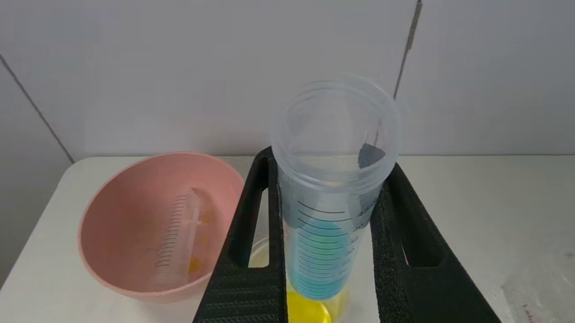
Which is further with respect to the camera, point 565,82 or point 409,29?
point 565,82

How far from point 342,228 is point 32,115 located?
43.9cm

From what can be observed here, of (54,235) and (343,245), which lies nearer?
(343,245)

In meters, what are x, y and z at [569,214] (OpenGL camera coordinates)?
(0.323, -0.061, -0.398)

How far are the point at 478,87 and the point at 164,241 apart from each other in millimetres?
368

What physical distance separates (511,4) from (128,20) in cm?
34.3

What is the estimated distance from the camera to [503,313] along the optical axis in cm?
32.8

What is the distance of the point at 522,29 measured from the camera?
1.078 feet

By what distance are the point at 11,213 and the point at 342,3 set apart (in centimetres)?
59.3

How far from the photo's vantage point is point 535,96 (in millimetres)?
387

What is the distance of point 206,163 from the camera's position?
365 millimetres

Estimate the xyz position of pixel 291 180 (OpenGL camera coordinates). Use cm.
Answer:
(0.1, -0.5, -10.1)

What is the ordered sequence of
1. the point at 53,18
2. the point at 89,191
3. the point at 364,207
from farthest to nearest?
the point at 89,191, the point at 53,18, the point at 364,207

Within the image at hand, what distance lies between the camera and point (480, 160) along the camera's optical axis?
456mm

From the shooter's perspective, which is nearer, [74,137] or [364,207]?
[364,207]

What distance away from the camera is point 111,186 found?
342 mm

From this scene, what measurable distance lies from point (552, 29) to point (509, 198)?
18.9cm

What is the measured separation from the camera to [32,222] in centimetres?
58.9

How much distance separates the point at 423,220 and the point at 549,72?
38.0 cm

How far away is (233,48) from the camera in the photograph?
34.9 cm

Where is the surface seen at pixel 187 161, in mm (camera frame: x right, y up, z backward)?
(-102, 0, -368)

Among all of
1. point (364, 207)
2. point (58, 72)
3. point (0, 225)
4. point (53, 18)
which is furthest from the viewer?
point (0, 225)

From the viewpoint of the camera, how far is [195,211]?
373 mm
